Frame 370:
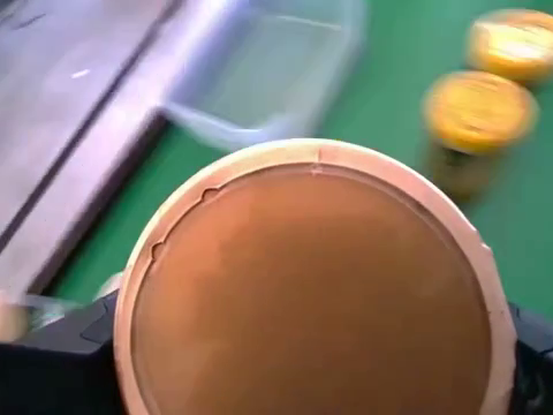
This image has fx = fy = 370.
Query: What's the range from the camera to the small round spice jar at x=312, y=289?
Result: Around 57 millimeters
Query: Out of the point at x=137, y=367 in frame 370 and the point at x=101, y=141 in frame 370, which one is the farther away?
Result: The point at x=101, y=141 in frame 370
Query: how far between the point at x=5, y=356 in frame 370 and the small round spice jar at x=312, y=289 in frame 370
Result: Around 40 millimeters
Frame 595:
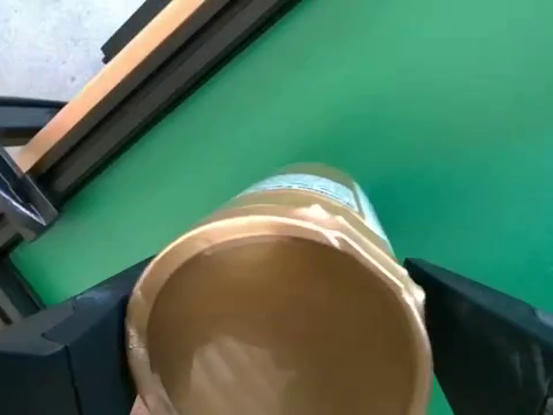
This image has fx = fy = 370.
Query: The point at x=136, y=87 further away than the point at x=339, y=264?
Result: Yep
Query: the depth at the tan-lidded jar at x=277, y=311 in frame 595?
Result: Around 81 millimeters
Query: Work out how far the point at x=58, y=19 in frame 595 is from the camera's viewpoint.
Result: Around 1017 millimeters
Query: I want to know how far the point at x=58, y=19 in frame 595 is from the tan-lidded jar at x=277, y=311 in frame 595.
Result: Around 1254 millimeters
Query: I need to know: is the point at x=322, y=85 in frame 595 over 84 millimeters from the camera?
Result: Yep
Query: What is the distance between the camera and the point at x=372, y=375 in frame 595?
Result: Around 82 millimeters
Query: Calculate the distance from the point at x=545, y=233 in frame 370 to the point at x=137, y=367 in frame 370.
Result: Around 328 millimeters
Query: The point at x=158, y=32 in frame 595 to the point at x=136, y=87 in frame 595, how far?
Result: Around 24 millimeters
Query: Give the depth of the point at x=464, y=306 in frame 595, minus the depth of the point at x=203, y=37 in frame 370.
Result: -292 millimeters
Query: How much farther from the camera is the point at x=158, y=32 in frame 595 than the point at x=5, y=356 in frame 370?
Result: 116 millimeters
